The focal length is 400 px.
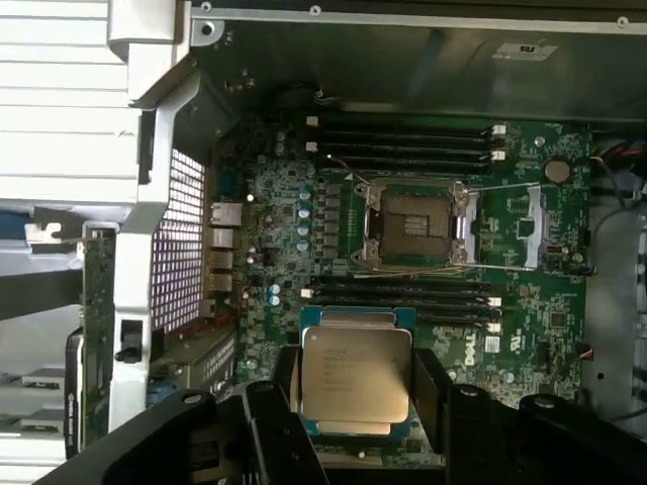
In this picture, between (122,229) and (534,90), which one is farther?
(534,90)

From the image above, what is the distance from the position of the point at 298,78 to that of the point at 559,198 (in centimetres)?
23.2

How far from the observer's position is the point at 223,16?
0.182 metres

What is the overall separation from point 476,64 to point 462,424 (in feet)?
0.688

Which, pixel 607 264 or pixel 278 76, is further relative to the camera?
pixel 607 264

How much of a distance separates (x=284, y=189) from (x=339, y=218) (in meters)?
0.051

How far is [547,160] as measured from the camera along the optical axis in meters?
0.327

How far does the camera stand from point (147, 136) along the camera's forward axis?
0.197m

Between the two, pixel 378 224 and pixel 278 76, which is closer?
pixel 278 76

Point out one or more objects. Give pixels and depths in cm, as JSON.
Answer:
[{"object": "cpu", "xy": [355, 372], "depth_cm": 13.7}]

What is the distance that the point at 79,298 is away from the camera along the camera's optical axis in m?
0.348

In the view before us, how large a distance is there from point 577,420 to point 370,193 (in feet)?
0.829

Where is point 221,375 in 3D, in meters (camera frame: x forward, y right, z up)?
(0.289, -0.073, -0.093)

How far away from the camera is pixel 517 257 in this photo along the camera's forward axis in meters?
0.327

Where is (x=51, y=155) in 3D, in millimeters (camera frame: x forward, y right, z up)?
(355, -245, 83)

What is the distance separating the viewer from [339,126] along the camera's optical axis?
327mm

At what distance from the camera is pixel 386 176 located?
32.8 cm

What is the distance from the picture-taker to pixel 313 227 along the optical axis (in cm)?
33.0
